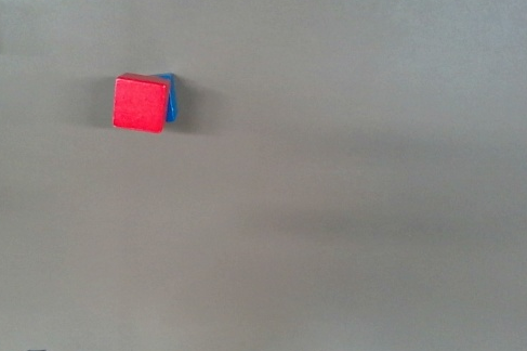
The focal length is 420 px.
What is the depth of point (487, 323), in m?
0.622
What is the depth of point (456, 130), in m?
0.514
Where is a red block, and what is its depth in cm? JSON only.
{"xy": [141, 95], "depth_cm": 41.1}
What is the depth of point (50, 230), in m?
0.570
